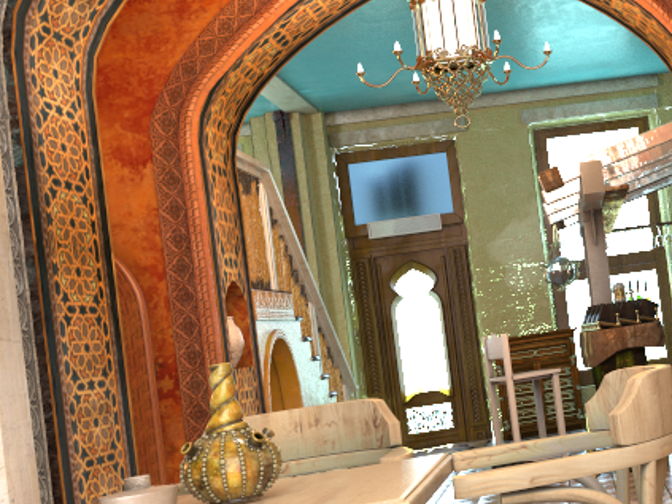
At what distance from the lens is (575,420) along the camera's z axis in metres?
16.9

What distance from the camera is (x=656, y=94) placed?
17.5 m

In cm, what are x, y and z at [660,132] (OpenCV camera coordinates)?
(259, -100, 1108)

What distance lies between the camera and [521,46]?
1512cm

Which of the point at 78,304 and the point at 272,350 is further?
the point at 272,350

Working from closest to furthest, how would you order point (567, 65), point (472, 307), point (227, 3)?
point (227, 3)
point (567, 65)
point (472, 307)

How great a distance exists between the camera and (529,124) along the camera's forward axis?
58.4 feet

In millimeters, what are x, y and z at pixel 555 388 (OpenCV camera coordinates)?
(1875, 1199, 11896)

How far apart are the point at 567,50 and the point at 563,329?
11.8 feet

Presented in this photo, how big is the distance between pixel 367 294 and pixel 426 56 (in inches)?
369

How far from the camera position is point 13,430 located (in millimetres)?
5034

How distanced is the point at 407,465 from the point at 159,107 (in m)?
7.03

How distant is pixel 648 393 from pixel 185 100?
297 inches

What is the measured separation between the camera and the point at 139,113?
10.5 metres

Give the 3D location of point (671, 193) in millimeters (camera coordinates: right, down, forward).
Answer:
(4235, -779, 17445)

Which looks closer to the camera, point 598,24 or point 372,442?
point 372,442

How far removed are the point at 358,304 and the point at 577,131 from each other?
3.55 m

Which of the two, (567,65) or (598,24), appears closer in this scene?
(598,24)

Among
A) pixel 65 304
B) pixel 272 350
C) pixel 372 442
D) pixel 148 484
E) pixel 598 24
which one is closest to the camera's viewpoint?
pixel 148 484

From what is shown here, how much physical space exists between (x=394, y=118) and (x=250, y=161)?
245 inches

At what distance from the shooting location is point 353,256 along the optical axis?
719 inches

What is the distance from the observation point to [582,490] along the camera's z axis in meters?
3.12

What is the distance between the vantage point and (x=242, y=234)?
37.4 ft
